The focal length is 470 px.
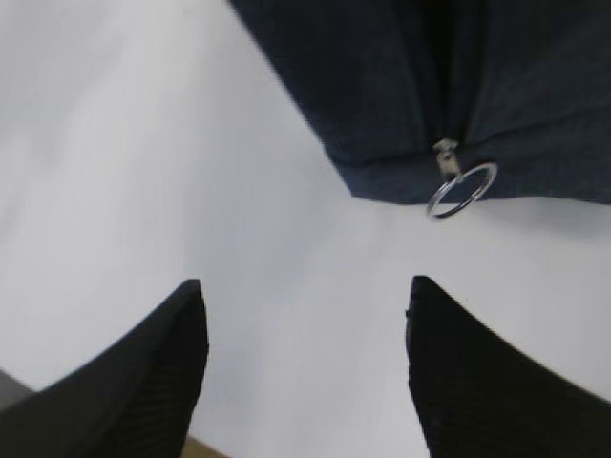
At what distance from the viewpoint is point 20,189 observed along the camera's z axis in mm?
423

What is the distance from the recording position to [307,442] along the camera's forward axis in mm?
245

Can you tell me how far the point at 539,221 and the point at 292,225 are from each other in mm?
132

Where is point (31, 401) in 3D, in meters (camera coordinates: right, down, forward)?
(-0.041, 0.028, 0.070)

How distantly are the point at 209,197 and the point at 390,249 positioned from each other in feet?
0.437

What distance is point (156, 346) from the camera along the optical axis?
0.087m

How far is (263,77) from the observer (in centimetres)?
31.8

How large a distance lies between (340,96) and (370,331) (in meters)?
0.145

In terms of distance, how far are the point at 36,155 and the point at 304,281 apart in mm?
301

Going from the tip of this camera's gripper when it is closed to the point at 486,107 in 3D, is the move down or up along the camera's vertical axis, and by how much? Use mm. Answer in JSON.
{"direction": "up", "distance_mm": 55}

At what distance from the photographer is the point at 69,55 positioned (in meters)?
0.437

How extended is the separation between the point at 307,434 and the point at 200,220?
5.87 inches

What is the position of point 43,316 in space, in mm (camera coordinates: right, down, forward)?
(-205, 82, 367)

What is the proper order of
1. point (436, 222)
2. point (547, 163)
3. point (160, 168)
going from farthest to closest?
point (160, 168)
point (436, 222)
point (547, 163)

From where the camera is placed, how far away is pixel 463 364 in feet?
0.272

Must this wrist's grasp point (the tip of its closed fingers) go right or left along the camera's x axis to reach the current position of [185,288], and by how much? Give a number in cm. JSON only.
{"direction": "left", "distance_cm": 2.8}

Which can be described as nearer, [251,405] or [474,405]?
[474,405]

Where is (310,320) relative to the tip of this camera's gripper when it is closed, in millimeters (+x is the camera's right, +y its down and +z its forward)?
(3, 35, 140)

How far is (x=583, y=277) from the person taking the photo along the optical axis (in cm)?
20.6

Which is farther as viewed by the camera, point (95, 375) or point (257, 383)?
point (257, 383)

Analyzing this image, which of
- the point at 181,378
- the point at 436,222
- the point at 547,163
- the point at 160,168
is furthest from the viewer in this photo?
the point at 160,168

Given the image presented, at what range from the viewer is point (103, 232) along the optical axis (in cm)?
35.8

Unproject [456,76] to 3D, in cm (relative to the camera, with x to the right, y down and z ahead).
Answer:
(3.9, -3.5, 12.3)

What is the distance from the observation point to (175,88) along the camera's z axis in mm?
358

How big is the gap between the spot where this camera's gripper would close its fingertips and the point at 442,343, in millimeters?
39

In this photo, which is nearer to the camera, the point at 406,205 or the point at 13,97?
the point at 406,205

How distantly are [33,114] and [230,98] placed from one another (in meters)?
0.232
